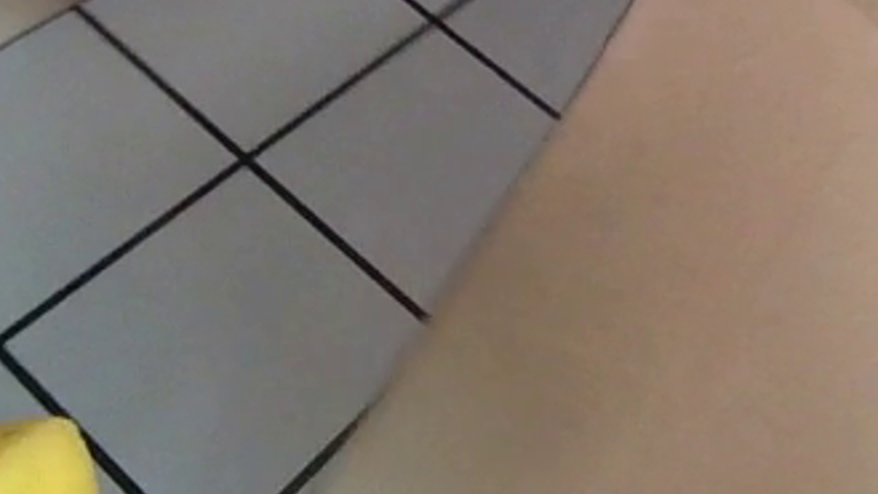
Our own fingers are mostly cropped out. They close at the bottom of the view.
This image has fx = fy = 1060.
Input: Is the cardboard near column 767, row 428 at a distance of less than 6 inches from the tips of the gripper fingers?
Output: yes
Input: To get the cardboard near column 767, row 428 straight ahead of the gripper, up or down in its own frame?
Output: down
